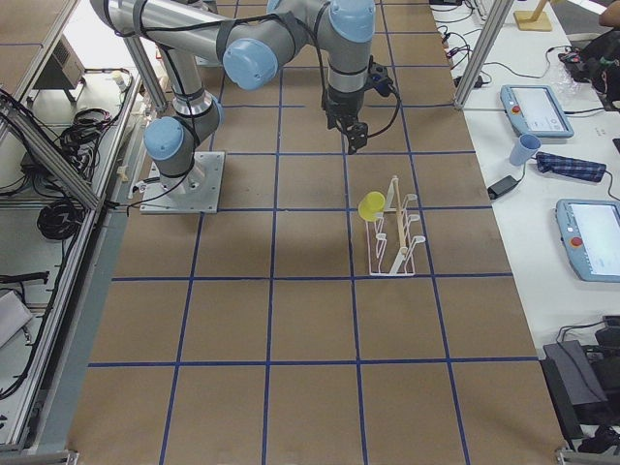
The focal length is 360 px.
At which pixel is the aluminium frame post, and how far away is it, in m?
(472, 76), 1.273 m
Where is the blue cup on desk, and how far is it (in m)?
(525, 146), 1.298 m
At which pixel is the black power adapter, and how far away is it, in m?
(506, 183), 1.296 m
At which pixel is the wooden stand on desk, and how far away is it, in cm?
(536, 20), 179.4 cm
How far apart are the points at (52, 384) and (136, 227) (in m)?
1.114
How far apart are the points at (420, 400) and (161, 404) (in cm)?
65.2
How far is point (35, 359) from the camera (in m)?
1.573
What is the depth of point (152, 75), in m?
1.287
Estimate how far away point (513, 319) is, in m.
0.996
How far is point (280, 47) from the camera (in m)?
0.574
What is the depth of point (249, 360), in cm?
94.9
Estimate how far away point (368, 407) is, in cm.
89.1
